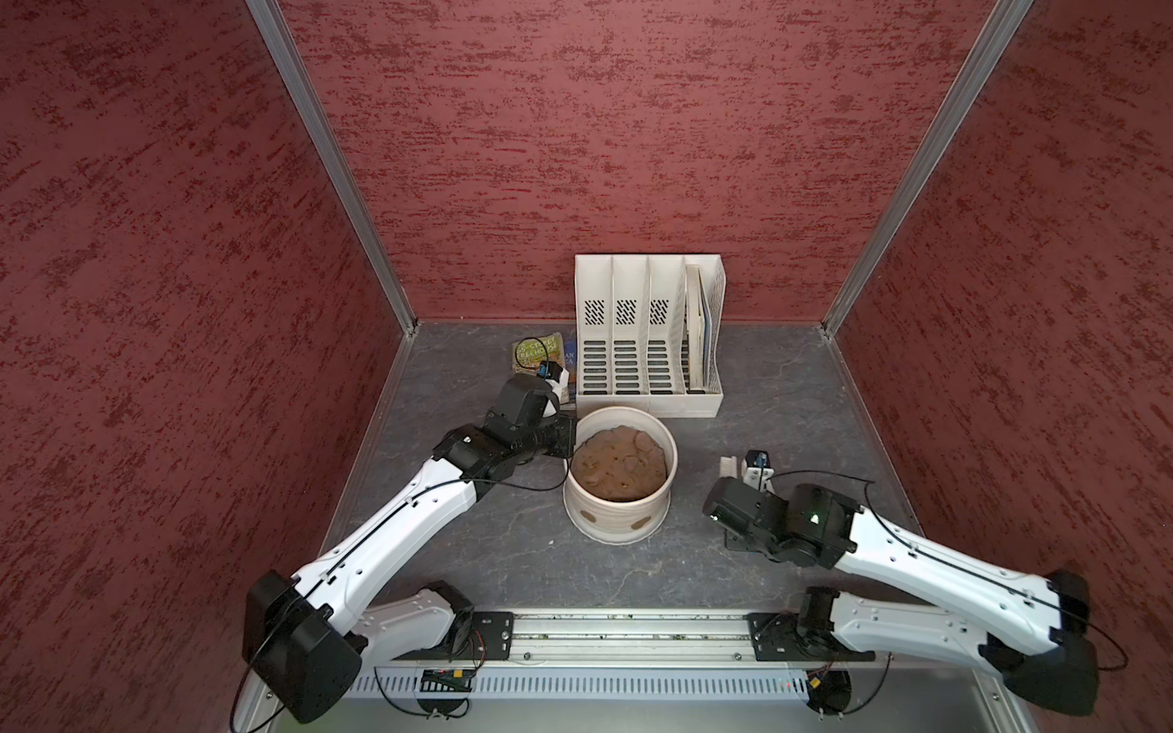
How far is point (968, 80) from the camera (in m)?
0.781
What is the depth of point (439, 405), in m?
1.065
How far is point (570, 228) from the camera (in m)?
1.037
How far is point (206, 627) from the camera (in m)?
0.632
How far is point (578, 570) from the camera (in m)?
0.828
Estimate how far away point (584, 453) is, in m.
0.865
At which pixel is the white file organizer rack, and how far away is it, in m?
(650, 329), 1.164 m
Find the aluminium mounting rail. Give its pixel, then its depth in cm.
(548, 645), 75.3 cm
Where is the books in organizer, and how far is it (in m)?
(699, 322), 0.918 m
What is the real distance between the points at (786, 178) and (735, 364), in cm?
44.9
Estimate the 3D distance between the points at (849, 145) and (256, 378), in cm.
117.1
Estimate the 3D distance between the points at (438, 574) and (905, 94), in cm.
125.0
